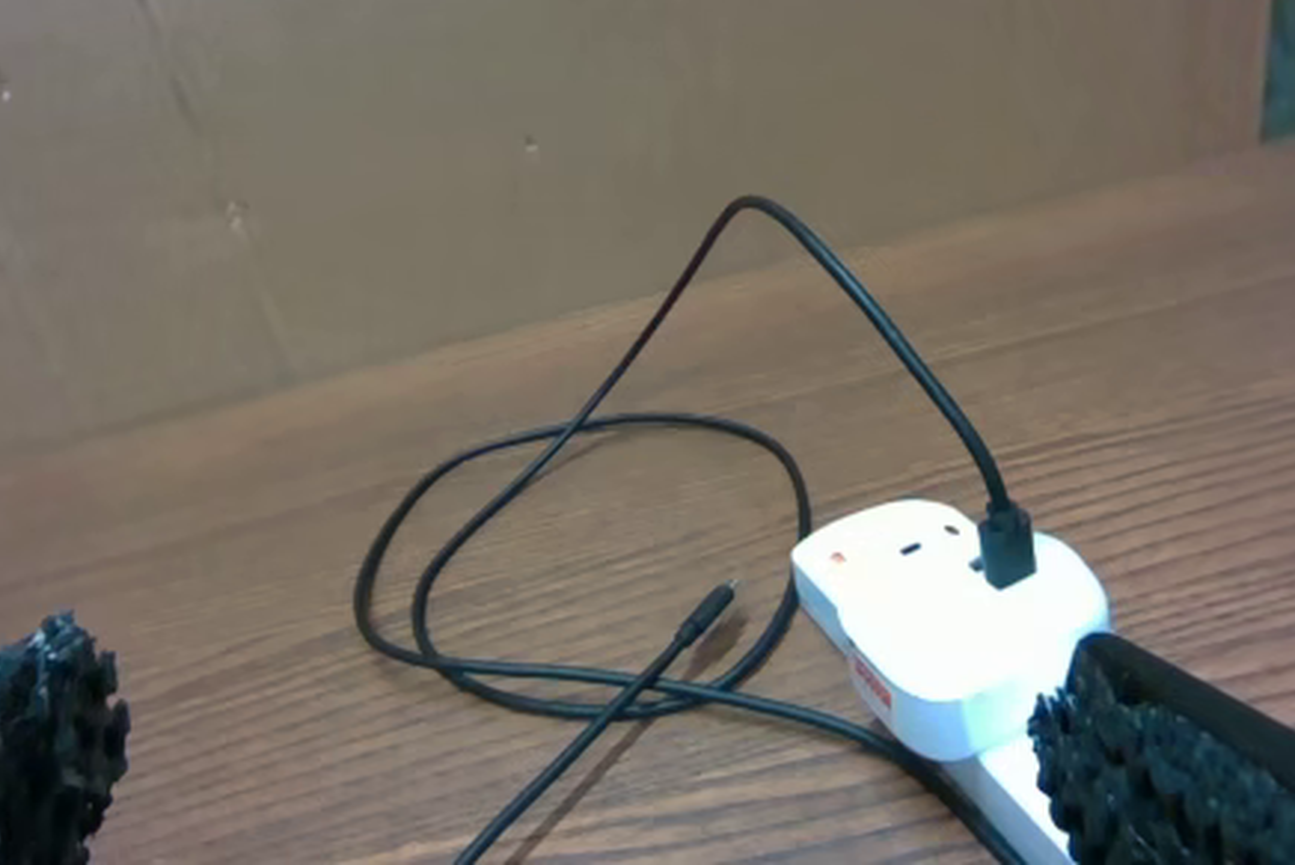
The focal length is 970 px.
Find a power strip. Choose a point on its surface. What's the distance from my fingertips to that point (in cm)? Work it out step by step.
Where the fingertips would meet: at (596, 680), depth ≈ 9.5 cm
Power strip: at (957, 646), depth ≈ 25.4 cm
Ahead = object depth − fingertip depth = 25.4 − 9.5 = 15.9 cm
Right of the fingertips ≈ 9.5 cm
Down from the fingertips ≈ 5.0 cm
Straight-line distance = √(ahead² + right² + down²) = √(15.9² + 9.5² + 5.0²) = 19.2 cm
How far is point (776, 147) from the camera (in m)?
0.616
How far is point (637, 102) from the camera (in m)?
0.598
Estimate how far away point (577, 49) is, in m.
0.582
